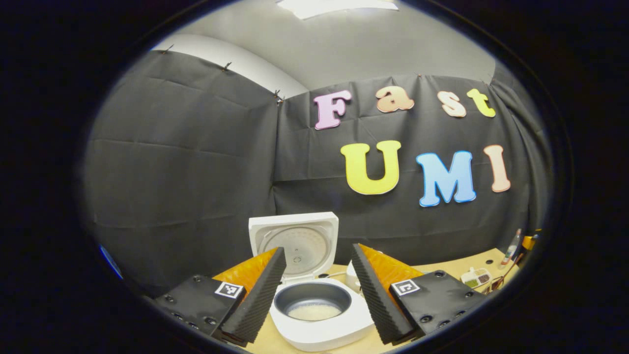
* **camera range to the point at (x=421, y=188):** 28 inches.
* **which farther the point at (x=337, y=78) or the point at (x=238, y=262):** The point at (x=337, y=78).
* **spatial distance the point at (x=238, y=262) to the point at (x=201, y=166):** 28 inches.
* **the point at (x=201, y=166) depth value:** 28 inches.
* **the point at (x=414, y=141) depth value:** 30 inches.
